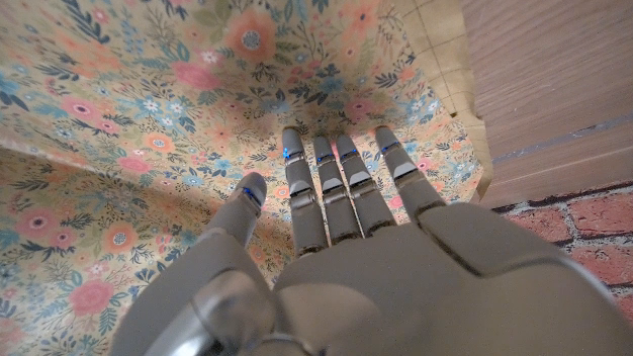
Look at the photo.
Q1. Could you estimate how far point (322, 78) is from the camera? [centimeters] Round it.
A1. 12 centimeters

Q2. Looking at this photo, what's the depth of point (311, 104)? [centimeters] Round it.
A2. 14 centimeters

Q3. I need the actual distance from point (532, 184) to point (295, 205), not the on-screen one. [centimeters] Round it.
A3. 34 centimeters

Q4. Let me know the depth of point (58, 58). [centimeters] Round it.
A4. 10 centimeters

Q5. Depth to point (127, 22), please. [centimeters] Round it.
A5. 9 centimeters

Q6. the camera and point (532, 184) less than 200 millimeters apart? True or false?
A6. false

